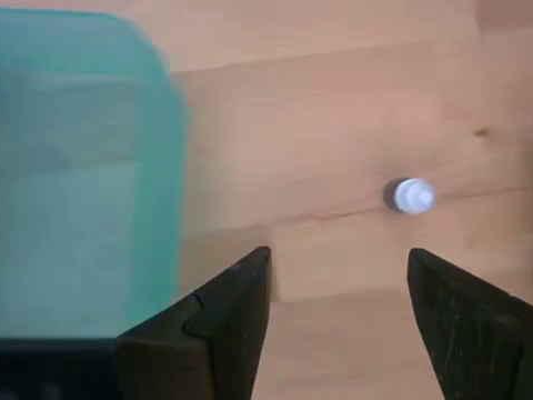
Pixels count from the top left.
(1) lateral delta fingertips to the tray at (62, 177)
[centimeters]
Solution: left by 15.7 centimeters
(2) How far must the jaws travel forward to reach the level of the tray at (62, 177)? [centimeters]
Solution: around 10.7 centimeters
